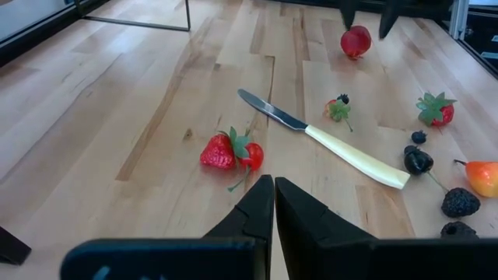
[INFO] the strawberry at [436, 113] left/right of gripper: right
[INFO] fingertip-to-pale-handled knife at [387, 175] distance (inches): 6.8
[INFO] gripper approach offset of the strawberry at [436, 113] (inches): 7.7
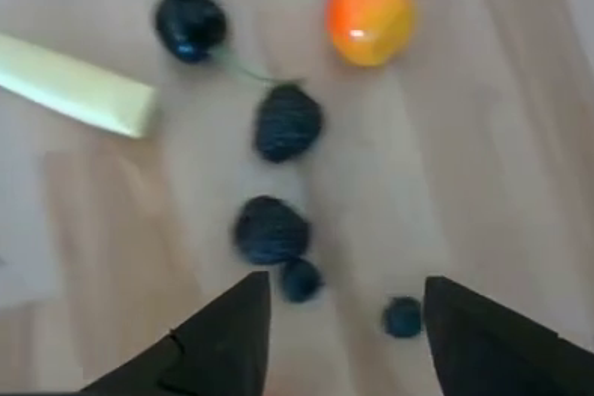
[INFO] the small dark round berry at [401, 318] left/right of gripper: right
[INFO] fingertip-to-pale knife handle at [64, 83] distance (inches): 4.7
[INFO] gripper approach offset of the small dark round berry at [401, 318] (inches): 1.9
